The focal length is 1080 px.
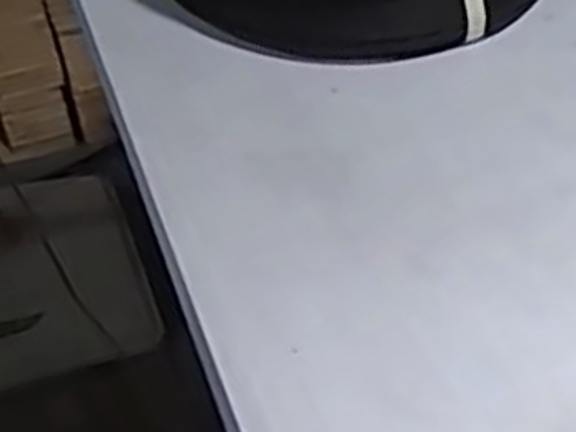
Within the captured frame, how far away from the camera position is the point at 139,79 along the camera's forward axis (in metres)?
0.679

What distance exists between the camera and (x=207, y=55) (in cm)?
70.5

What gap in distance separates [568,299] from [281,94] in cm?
23.5

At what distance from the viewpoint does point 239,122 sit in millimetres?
656

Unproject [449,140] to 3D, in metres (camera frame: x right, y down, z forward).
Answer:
(0.090, -0.042, 0.607)

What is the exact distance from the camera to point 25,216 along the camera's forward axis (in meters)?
1.577

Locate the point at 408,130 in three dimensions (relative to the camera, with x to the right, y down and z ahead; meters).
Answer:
(0.068, -0.048, 0.618)

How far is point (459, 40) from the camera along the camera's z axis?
0.672 meters

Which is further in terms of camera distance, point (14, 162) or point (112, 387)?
point (14, 162)

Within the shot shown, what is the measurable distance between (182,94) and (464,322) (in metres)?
0.248

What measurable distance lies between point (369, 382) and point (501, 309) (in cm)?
7.2

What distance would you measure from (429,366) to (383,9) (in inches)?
9.70

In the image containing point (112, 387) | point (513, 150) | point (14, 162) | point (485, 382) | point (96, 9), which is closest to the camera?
point (485, 382)

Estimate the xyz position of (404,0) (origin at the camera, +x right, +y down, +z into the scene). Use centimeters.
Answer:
(7.0, -13.1, 65.3)

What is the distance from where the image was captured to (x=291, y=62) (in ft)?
2.249

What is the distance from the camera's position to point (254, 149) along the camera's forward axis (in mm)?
635

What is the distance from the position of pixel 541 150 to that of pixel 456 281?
11.0cm

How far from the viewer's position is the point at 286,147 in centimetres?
63.2

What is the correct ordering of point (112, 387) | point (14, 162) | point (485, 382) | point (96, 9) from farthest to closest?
point (14, 162) > point (112, 387) > point (96, 9) > point (485, 382)

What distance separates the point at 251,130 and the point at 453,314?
0.185m

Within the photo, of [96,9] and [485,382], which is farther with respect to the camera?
[96,9]

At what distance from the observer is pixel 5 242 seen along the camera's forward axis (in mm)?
1495
